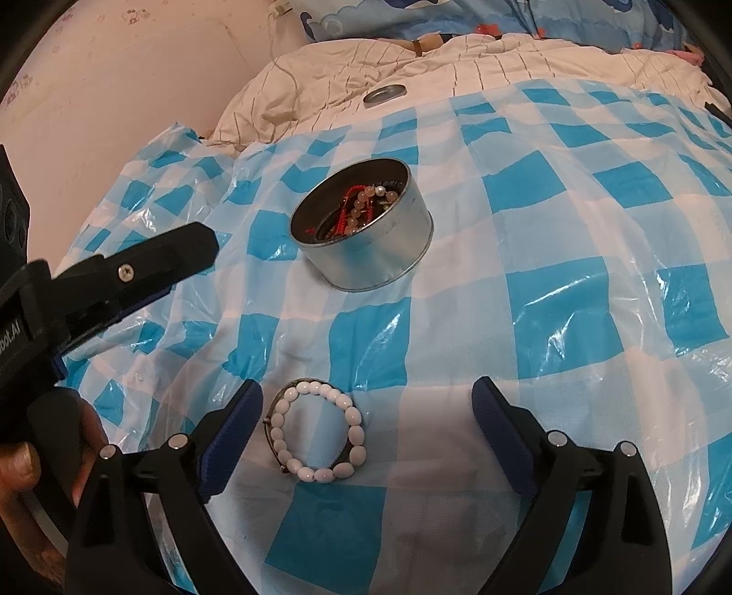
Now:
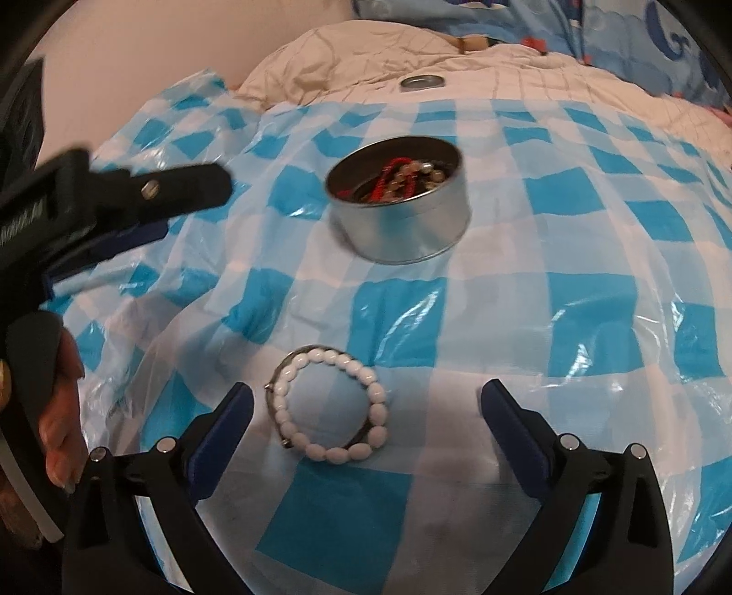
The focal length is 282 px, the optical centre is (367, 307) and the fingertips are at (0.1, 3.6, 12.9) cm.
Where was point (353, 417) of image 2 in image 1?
[336, 440]
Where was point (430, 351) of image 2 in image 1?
[401, 371]
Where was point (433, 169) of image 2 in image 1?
[387, 191]
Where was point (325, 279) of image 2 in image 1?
[305, 316]
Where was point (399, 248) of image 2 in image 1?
[367, 275]
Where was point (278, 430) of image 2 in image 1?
[276, 458]
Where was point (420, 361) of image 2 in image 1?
[393, 382]
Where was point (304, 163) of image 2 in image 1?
[275, 205]
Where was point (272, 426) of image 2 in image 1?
[271, 455]
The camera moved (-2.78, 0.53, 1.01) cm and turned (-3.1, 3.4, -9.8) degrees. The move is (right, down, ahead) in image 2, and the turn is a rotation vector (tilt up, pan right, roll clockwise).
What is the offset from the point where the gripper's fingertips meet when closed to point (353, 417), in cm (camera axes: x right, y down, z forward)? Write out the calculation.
Same point in image 1: (336, 440)
Lens distortion: small
Corrected for the turn = (336, 440) rotated by (3.1, -3.4, 9.8) degrees = (299, 415)
Disparity in x = 299 - 353 = -54 px
Pixels from centre = 299 - 367 = -68 px
Depth = (focal length × move right - pixels from centre × move ahead) / disparity = (282 × (-2.78) - (-68) × 1.01) / (-54) = (-783.96 - (-68.68)) / (-54) = -715.28 / (-54) = 13.2 cm
Right of the camera ≈ -0.7 cm
Down from the camera ≈ 5.4 cm
From the fingertips = (right, down, depth) - fingertips = (-0.7, 5.4, 13.2) - (0.1, 3.6, 12.9) = (-0.8, 1.8, 0.3) cm
Would closing now pinch that exact spot? maybe
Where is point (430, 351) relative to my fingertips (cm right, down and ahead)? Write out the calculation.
Same point in image 1: (401, 371)
Lens distortion: small
Corrected for the turn = (401, 371) rotated by (3.1, -3.4, 9.8) degrees = (374, 358)
Disparity in x = 374 - 430 = -56 px
Pixels from centre = 374 - 367 = 7 px
Depth = (focal length × move right - pixels from centre × move ahead) / disparity = (282 × (-2.78) - 7 × 1.01) / (-56) = (-783.96 - 7.07) / (-56) = -791.03 / (-56) = 14.1 cm
Right of the camera = (x - centre x) × depth / focal length = (430 - 367) × 14.1 / 282 = 3.1 cm
Down from the camera = (y - centre y) × depth / focal length = (351 - 307) × 14.1 / 282 = 2.2 cm
From the fingertips = (right, down, depth) - fingertips = (3.1, 2.2, 14.1) - (0.1, 3.6, 12.9) = (3.0, -1.4, 1.2) cm
Would closing now pinch that exact spot? maybe
